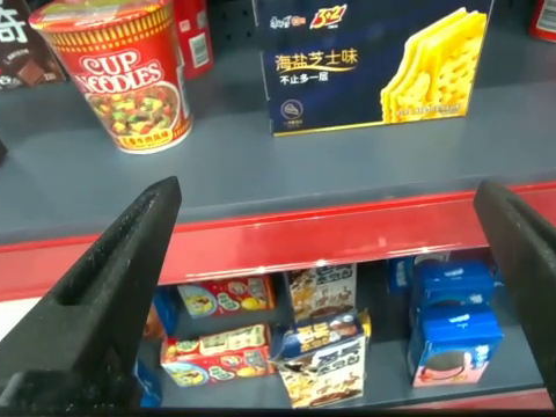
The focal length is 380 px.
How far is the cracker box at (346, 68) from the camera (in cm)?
28.7
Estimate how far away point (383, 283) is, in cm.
63.7
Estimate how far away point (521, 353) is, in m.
0.551
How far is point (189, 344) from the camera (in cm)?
51.7
